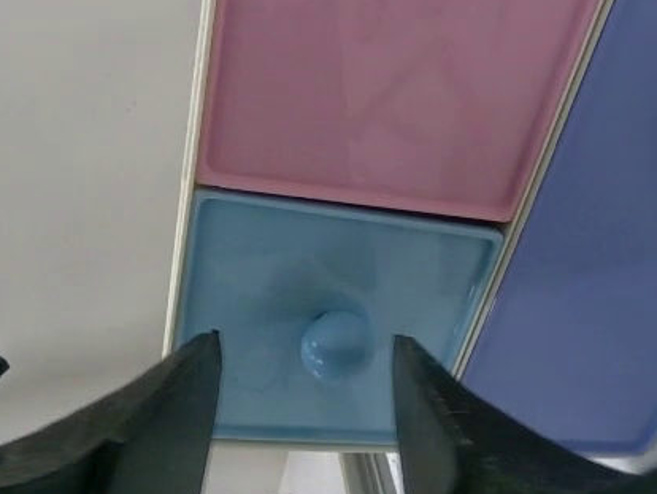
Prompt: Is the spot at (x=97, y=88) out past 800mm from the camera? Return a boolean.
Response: false

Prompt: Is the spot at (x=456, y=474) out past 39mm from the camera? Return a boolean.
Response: true

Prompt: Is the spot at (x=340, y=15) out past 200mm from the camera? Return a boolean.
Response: false

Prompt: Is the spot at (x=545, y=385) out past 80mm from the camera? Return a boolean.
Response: true

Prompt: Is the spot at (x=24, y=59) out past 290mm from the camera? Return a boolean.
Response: true

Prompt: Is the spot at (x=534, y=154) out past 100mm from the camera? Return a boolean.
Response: true

